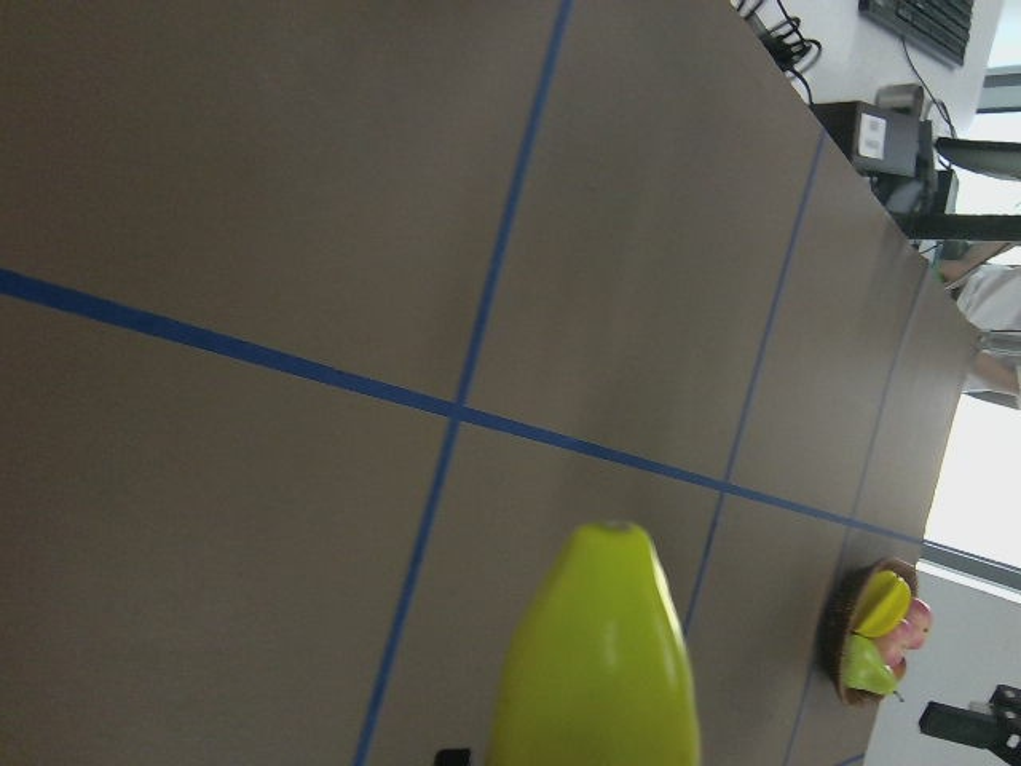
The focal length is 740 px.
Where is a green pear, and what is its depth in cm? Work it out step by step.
Location: (867, 674)
Edges: (844, 659), (890, 669)
Size in the image = sqrt((890 - 844)^2 + (669 - 659)^2) = 47 px
Actual size: about 6.6 cm
Distance from the camera = focal length * actual size / size in the image = 740 * 6.6 / 47 = 103.9 cm
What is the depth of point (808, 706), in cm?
108.2
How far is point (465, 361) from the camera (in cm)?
49.4
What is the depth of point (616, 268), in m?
0.587
